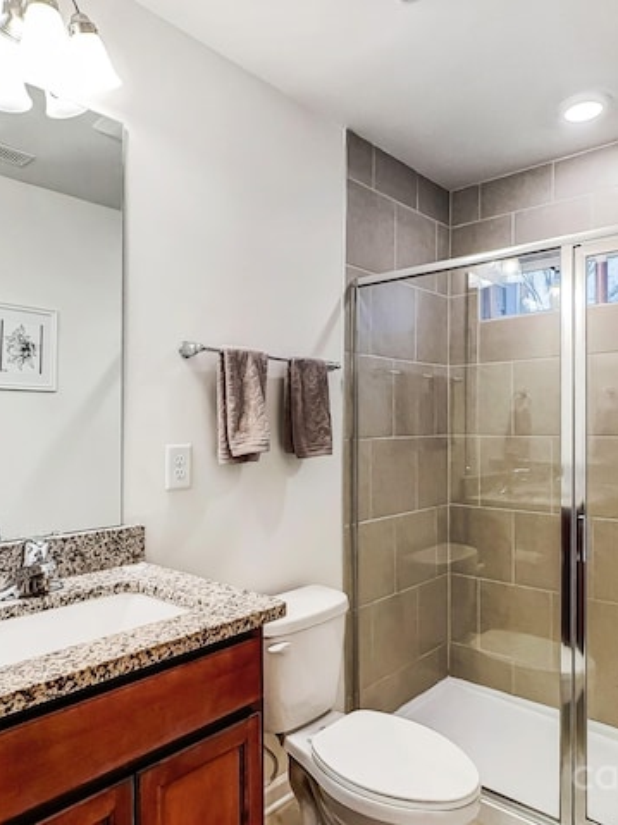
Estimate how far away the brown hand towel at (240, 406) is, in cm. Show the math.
Edges: (242, 349), (242, 463)
Real span ≈ 33.8 cm
Apparent span = 463 - 349 = 114 px
Focal length ≈ 600 px
Depth = focal length * real span / apparent span = 600 * 33.8 / 114 = 177.9 cm
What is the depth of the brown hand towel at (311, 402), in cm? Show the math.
Edges: (308, 358), (308, 458)
Real span ≈ 33.6 cm
Apparent span = 458 - 358 = 100 px
Depth = focal length * real span / apparent span = 600 * 33.6 / 100 = 201.6 cm
